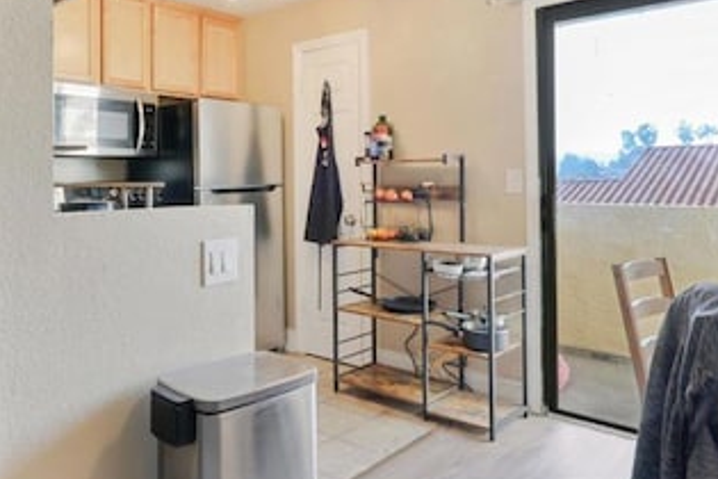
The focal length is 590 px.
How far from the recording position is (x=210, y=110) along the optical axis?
3.63 metres

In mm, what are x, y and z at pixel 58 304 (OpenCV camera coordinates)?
(-722, 155, 1324)

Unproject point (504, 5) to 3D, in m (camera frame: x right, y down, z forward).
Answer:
(0.73, -1.25, 3.25)

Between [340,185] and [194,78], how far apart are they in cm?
125

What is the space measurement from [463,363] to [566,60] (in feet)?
5.62

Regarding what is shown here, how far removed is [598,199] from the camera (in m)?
3.21

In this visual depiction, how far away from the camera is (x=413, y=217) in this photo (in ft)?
12.1

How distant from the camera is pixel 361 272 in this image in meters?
3.96

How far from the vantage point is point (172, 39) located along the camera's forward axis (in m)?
3.72

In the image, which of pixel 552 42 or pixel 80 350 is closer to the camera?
pixel 80 350

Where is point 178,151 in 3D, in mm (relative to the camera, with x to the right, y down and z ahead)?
(-1176, -572, 3652)

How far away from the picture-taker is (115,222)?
1.43 m

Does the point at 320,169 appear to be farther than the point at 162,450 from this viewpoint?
Yes

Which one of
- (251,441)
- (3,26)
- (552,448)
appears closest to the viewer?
(3,26)

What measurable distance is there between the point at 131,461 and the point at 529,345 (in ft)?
7.58

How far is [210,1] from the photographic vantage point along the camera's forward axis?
12.5ft

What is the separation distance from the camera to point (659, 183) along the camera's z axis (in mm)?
3067

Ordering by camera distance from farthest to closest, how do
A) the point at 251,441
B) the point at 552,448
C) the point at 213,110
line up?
the point at 213,110
the point at 552,448
the point at 251,441

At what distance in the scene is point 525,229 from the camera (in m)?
3.30

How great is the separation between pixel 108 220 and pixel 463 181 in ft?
7.82

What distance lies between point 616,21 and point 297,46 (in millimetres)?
1905

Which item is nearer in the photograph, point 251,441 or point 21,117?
point 21,117

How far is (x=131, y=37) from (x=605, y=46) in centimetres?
265
